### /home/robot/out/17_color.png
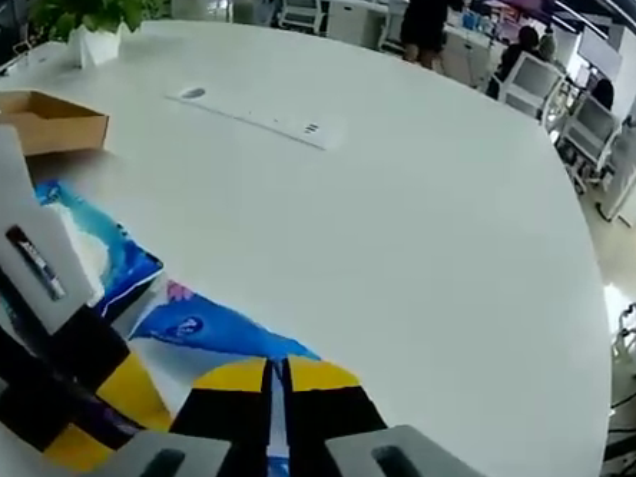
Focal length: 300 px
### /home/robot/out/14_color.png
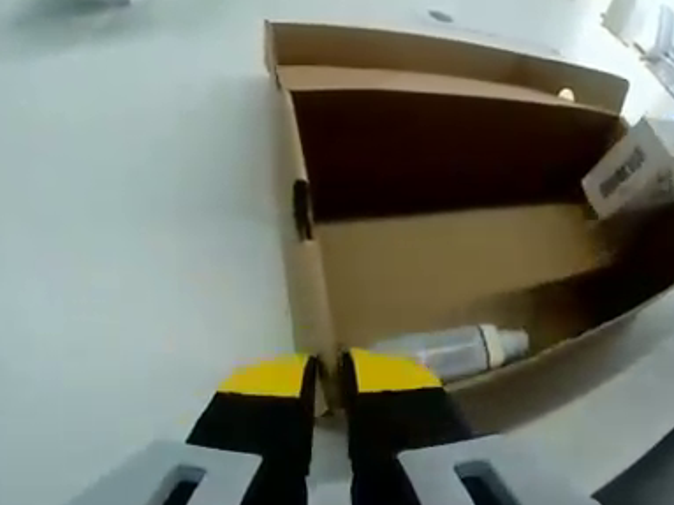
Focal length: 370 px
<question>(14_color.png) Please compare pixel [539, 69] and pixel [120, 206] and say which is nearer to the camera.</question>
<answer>pixel [120, 206]</answer>
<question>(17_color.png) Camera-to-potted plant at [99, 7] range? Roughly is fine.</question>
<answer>0.39 m</answer>
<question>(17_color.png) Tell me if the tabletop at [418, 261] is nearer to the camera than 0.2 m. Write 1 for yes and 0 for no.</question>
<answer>0</answer>
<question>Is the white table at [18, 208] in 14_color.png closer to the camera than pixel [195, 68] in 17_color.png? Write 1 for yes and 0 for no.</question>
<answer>1</answer>
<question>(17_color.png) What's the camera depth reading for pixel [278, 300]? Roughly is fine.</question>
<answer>0.21 m</answer>
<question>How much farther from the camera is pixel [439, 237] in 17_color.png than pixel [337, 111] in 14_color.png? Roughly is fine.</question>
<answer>0.09 m</answer>
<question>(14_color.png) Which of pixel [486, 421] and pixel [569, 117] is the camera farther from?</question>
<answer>pixel [569, 117]</answer>
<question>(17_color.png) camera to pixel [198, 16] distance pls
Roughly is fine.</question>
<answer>4.04 m</answer>
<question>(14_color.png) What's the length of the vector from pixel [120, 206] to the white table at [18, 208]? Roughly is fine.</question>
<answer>0.09 m</answer>
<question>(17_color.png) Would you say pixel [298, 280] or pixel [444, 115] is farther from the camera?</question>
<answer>pixel [444, 115]</answer>
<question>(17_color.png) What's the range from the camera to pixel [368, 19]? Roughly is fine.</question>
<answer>2.30 m</answer>
